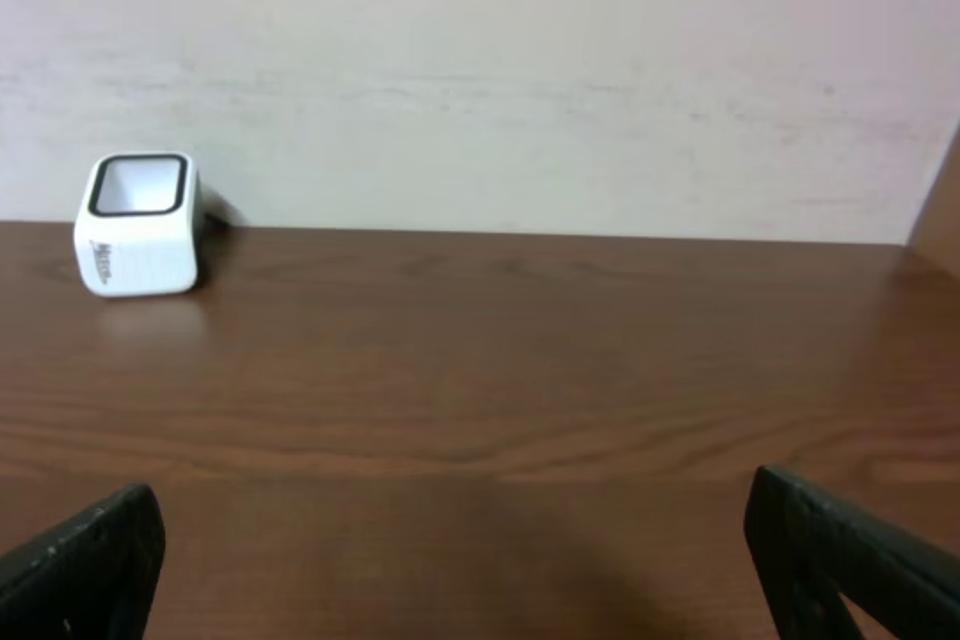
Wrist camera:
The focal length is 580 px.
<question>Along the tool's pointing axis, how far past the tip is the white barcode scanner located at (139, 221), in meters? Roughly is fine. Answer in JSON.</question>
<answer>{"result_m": 0.37}</answer>
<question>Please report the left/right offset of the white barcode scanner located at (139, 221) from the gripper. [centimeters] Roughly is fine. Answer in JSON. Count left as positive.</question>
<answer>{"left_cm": 24}</answer>
